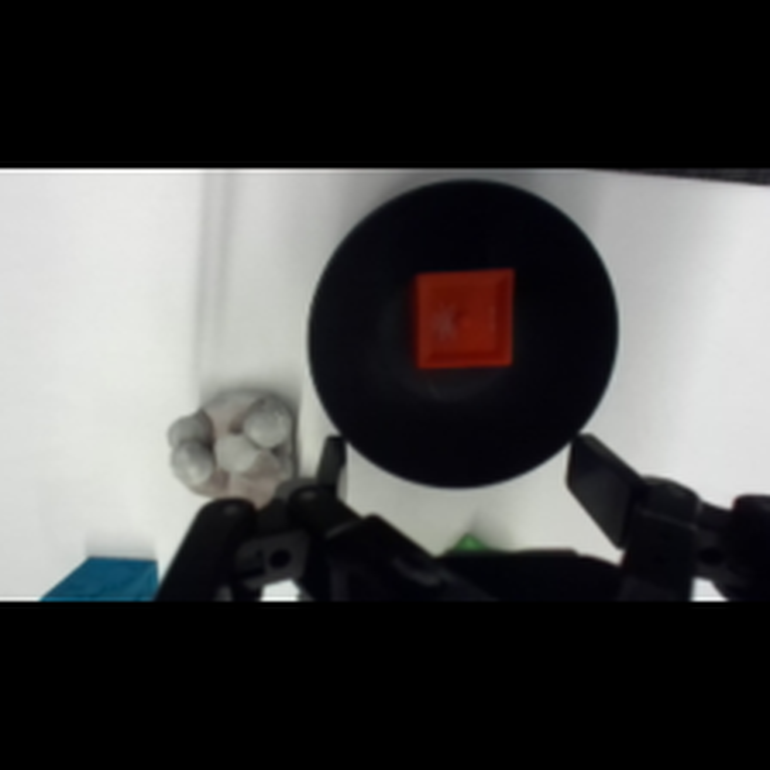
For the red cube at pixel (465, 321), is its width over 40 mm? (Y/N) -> Y.
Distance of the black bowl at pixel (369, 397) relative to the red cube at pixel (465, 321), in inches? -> 3.1
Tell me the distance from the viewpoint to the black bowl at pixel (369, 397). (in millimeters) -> 279
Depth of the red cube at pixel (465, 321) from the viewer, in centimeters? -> 26.0
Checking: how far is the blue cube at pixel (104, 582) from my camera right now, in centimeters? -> 30.3
